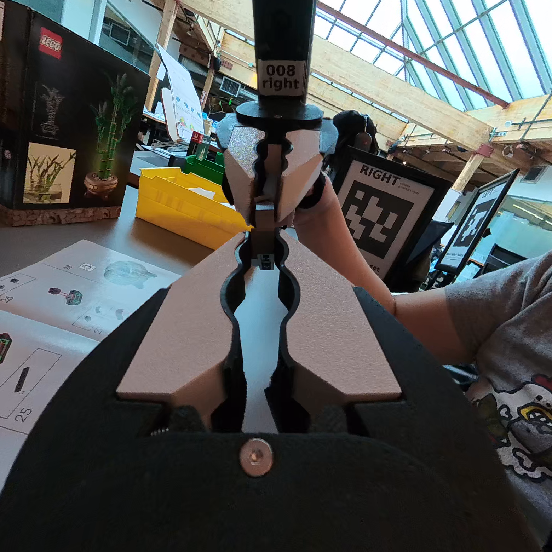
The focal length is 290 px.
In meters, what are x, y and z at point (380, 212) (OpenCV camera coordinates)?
(0.255, -0.159, 0.702)

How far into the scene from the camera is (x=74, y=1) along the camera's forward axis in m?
4.288

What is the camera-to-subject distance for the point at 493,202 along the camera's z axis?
2.694 feet

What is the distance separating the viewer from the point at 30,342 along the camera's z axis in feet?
0.766

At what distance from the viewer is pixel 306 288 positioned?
0.096 metres

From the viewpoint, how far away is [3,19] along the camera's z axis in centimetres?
29.0

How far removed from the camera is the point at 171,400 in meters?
0.064

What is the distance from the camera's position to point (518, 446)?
290mm

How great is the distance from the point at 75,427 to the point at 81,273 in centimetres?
36.1

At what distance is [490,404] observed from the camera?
32.6 centimetres

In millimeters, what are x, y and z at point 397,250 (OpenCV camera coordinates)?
(296, -67, 708)

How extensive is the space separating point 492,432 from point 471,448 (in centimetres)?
33.8

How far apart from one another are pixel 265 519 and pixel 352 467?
16 millimetres

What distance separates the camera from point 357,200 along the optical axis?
0.718 m

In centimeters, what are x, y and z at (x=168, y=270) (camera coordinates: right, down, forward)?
(-17.4, -1.1, 45.4)

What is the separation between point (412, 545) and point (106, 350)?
0.239 ft

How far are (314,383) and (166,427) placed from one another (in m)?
0.034
